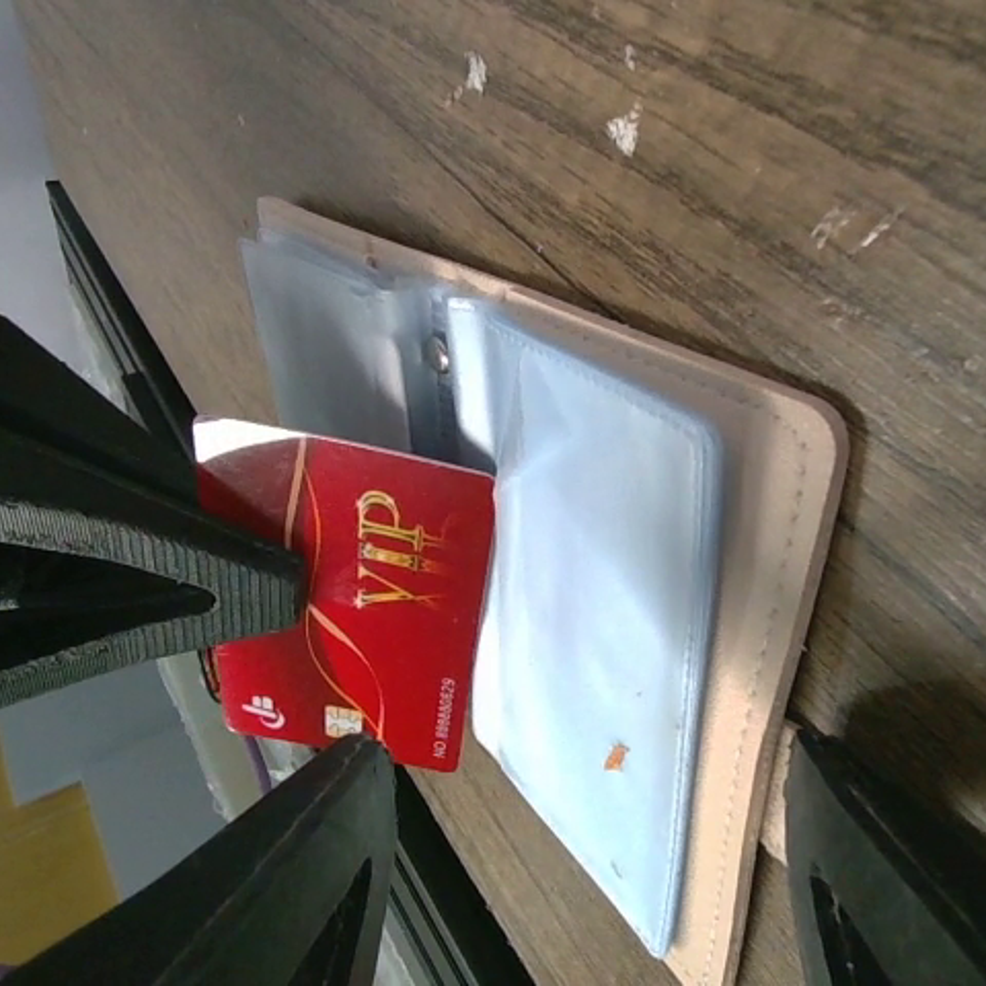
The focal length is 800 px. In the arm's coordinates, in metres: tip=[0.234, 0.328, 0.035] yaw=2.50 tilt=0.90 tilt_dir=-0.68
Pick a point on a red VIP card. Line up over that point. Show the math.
Red VIP card: pixel (389, 528)
Spot straight below the gripper: (699, 721)
Offset right in the picture ≈ -0.067 m
Offset up in the picture ≈ 0.006 m
Picture right, in the arm's axes = (cos(yaw), sin(yaw)) = (cos(2.50), sin(2.50)) = (-0.801, 0.598)
Picture up, in the arm's axes = (-sin(yaw), cos(yaw)) = (-0.598, -0.801)
Move = offset right × picture right + offset up × picture up = -0.067 × (-0.801, 0.598) + 0.006 × (-0.598, -0.801) = (0.050, -0.045) m
Goal = tip + move = (0.234, 0.328) + (0.050, -0.045) = (0.284, 0.283) m
Distance to move = √(0.050² + (-0.045)²) = 0.067 m
Lined up already (within 0.02 m)? 0.067 ≥ 0.02, so no
